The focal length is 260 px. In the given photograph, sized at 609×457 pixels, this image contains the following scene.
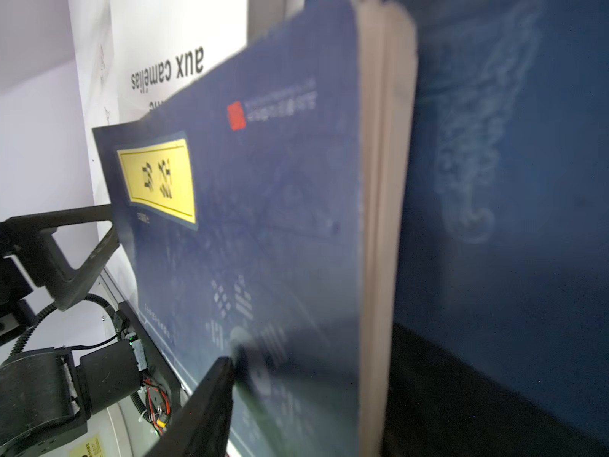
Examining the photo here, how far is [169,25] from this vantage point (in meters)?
0.11

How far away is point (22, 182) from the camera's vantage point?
407 millimetres

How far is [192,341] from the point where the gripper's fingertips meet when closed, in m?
0.05

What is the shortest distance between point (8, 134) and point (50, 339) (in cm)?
38.3

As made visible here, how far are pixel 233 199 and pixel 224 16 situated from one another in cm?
6.2

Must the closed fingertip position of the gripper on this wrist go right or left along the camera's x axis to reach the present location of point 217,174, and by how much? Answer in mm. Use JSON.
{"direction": "left", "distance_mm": 19}

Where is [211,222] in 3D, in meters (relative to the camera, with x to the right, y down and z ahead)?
(-0.031, -0.002, 0.083)

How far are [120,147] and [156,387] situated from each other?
286 mm

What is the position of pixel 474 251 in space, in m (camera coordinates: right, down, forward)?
(0.030, 0.004, 0.048)

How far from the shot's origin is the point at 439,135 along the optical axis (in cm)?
5.0

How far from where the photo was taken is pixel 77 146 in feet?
1.48

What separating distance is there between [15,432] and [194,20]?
0.33 m

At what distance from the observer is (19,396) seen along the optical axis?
0.709 ft

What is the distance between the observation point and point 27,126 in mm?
397

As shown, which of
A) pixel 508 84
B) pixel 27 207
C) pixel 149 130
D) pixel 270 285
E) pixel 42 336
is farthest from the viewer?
pixel 42 336

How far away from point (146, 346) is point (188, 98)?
1.053 ft

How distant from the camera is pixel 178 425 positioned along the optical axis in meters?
0.06

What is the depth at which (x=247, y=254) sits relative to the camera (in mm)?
72

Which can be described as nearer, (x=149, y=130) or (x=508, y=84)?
(x=508, y=84)

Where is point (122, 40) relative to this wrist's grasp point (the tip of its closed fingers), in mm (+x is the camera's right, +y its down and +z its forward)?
(-114, -165, 64)

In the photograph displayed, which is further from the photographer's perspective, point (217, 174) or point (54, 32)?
point (54, 32)

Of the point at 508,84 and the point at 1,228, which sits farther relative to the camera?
the point at 1,228

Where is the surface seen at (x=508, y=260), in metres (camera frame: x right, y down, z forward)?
(0.033, 0.005, 0.044)

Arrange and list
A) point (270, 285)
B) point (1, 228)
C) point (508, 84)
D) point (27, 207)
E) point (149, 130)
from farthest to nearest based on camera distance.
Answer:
point (27, 207) > point (1, 228) > point (149, 130) > point (270, 285) > point (508, 84)

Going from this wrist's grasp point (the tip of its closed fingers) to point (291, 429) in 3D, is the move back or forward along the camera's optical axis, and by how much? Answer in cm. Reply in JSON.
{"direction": "back", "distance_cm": 2.2}

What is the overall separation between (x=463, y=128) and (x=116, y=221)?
202 millimetres

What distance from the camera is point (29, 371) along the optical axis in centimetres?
22.5
